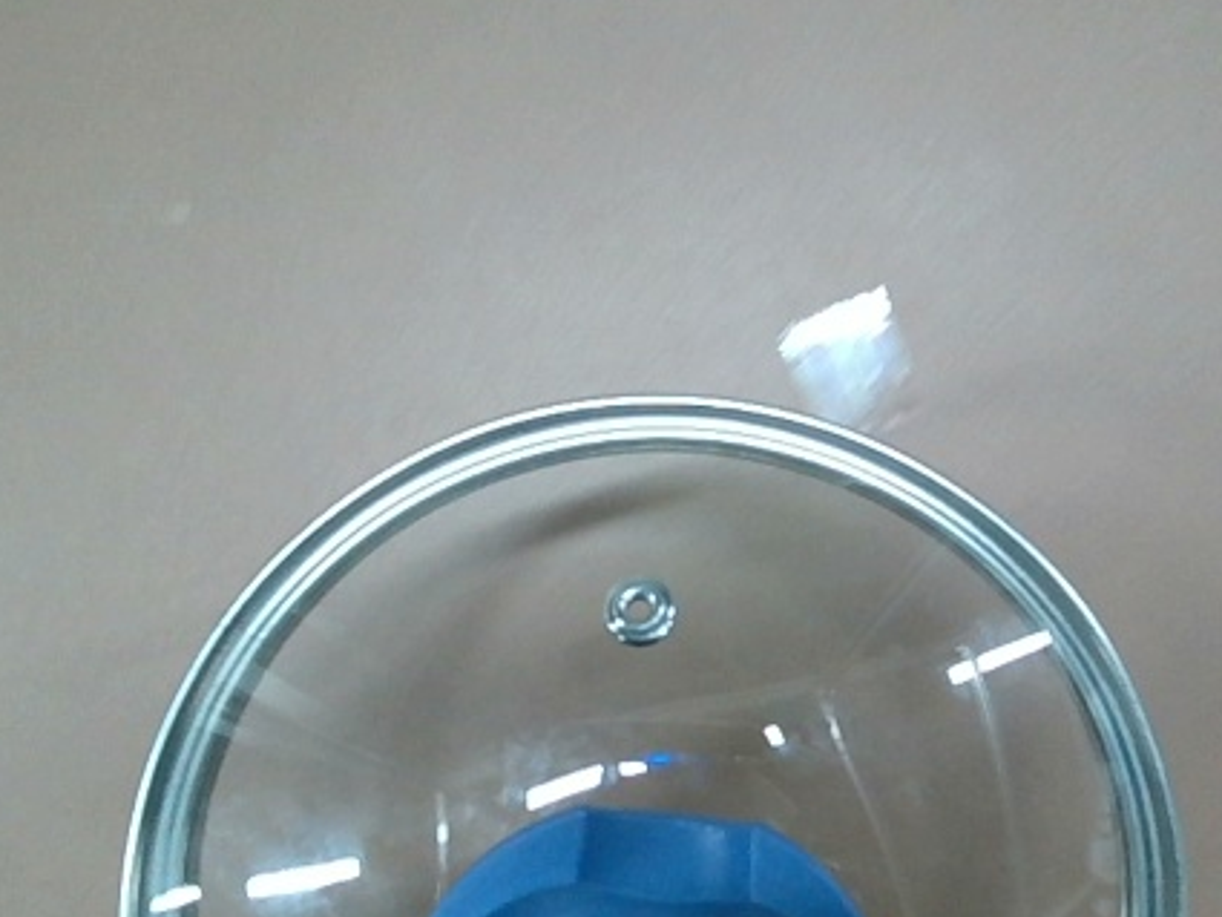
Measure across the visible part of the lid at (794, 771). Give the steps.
Physical span ≈ 16.0 cm
Opposite edges: (156, 748), (1165, 785)
Apparent span = √((1165 - 156)² + (785 - 748)²) = 1010 px
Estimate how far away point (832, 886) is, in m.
0.135
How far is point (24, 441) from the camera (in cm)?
25.9
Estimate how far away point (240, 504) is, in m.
0.262
